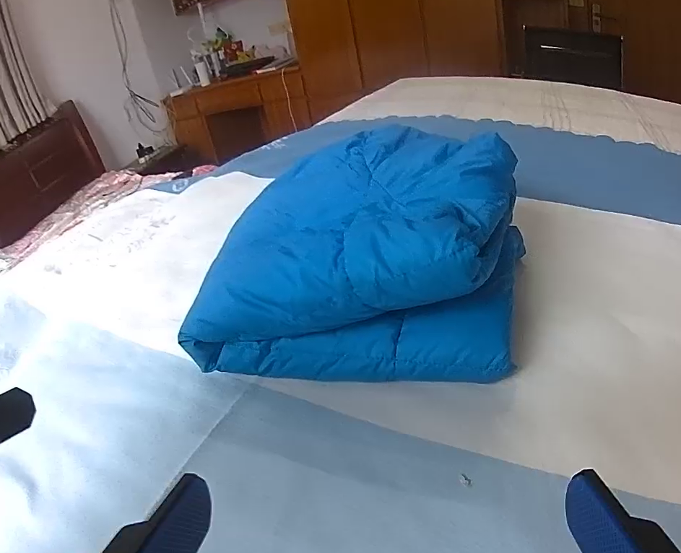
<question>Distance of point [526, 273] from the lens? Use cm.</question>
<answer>37.6 centimeters</answer>
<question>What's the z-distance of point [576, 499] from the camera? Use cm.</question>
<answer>8.7 centimeters</answer>
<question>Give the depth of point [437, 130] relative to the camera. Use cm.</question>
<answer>74.8 centimeters</answer>
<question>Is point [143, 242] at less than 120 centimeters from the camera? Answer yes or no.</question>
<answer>Yes</answer>
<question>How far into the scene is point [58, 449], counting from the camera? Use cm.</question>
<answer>31.0 centimeters</answer>
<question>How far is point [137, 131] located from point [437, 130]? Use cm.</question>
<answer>243.7 centimeters</answer>
